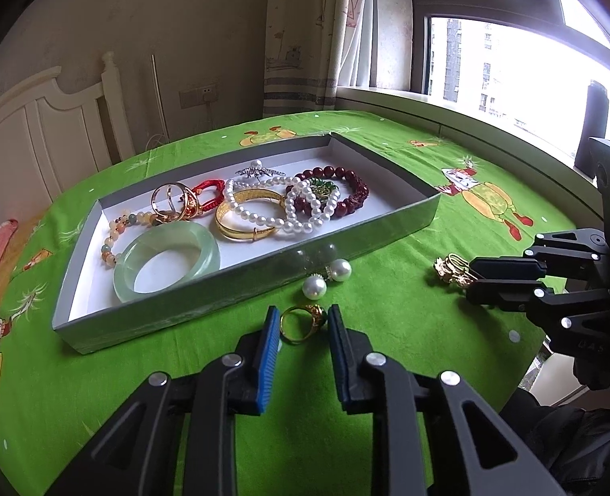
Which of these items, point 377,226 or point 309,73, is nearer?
point 377,226

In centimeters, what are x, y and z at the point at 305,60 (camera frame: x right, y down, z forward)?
(0.3, -69.0, 72.0)

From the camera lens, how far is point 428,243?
176 mm

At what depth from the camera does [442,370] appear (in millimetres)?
102

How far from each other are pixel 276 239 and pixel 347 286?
6.3 centimetres

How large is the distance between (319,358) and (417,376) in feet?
0.17

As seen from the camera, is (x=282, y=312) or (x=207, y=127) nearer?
(x=282, y=312)

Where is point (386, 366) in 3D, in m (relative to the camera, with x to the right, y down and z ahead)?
(0.027, 0.039, 0.072)

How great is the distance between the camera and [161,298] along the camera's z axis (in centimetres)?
10.8

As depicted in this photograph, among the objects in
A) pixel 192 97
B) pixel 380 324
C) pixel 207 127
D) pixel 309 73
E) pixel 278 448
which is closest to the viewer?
pixel 278 448

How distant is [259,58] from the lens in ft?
3.01

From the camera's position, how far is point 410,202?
20.6 cm

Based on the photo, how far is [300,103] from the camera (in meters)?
0.82

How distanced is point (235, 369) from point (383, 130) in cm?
48.1

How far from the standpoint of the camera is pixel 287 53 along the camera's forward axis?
27.74 inches

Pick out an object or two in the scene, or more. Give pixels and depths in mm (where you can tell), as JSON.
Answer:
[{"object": "window sill", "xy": [482, 128]}, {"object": "gold ring", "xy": [303, 322]}, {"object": "jade bangle", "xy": [167, 262]}, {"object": "safety pin", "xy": [450, 270], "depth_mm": 142}, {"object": "grey tray", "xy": [241, 286], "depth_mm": 130}]

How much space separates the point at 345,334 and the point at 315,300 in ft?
0.15

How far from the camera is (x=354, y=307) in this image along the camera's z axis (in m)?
0.14
